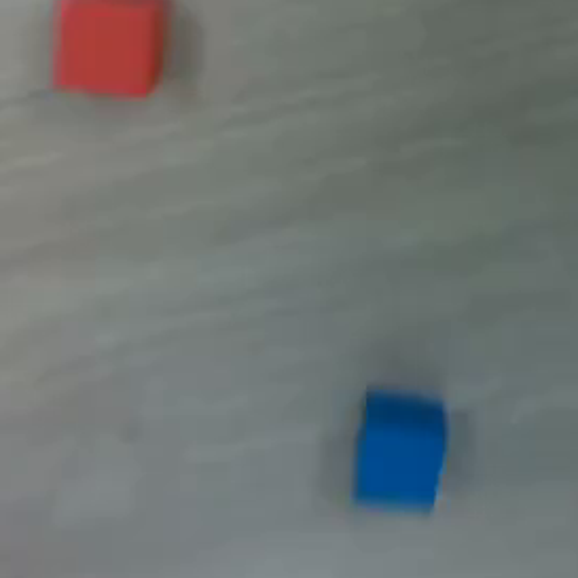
Suppose a light puff of air blows the red cube at x=111, y=28 slightly toward the camera's right. Do the red cube at x=111, y=28 and the blue cube at x=403, y=437 end up further apart or closer together?
[A] closer together [B] further apart
Answer:
A
Reading the scene left to right like a line of text, which comes first, the blue cube at x=403, y=437 or the red cube at x=111, y=28?
[A] the red cube [B] the blue cube
Answer:
A
A horizontal line sweeps down the photo from the top edge. Which of the red cube at x=111, y=28 or the blue cube at x=403, y=437 does it touch first?
[A] the blue cube [B] the red cube
Answer:
B
